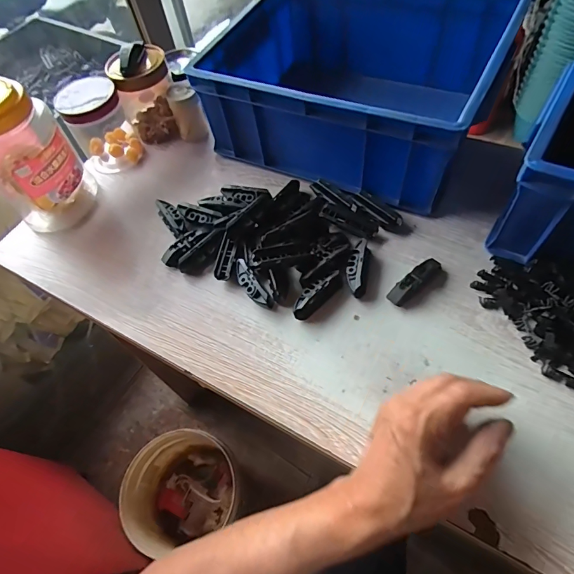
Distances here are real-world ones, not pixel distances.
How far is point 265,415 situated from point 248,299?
0.13 m

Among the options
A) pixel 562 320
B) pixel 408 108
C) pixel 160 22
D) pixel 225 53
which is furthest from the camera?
pixel 160 22

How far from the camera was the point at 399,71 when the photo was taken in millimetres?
594

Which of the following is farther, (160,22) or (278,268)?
(160,22)

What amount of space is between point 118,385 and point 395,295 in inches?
40.59

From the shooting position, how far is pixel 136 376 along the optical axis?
1.18 metres

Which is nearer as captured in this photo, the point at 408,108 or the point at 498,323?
the point at 498,323

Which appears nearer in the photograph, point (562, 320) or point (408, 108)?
point (562, 320)

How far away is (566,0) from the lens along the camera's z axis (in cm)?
119.9

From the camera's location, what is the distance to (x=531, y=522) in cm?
30.6

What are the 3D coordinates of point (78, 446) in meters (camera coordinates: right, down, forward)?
(-0.628, 0.482, 1.097)

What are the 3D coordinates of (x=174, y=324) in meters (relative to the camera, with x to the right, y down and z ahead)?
(-0.130, 0.044, 0.433)

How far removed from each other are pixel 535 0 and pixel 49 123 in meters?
1.49

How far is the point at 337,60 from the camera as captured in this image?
62.9cm

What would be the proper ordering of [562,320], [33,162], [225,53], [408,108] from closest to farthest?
1. [562,320]
2. [33,162]
3. [225,53]
4. [408,108]

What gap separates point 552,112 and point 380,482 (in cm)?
36.0

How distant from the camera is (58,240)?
523 mm

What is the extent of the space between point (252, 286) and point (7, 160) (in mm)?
343

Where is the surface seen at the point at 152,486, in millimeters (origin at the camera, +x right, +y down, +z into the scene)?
(-337, 501, 918)

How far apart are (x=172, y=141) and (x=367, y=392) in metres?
0.48

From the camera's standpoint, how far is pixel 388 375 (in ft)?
1.25

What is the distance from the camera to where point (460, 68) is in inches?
21.40

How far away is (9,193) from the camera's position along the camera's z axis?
50.2 cm
